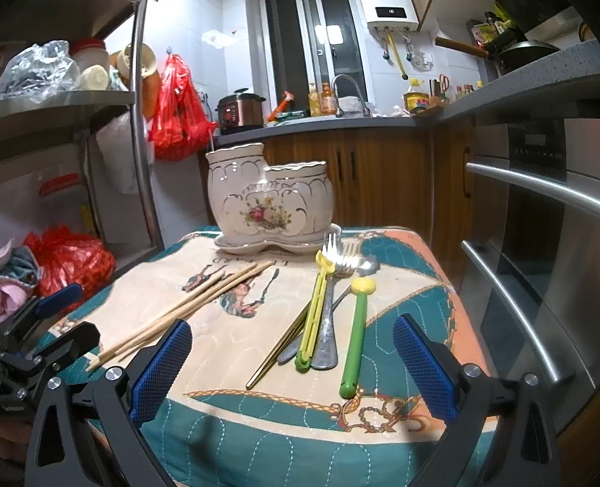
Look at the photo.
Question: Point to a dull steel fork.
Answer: column 329, row 306

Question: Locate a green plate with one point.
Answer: green plate not visible

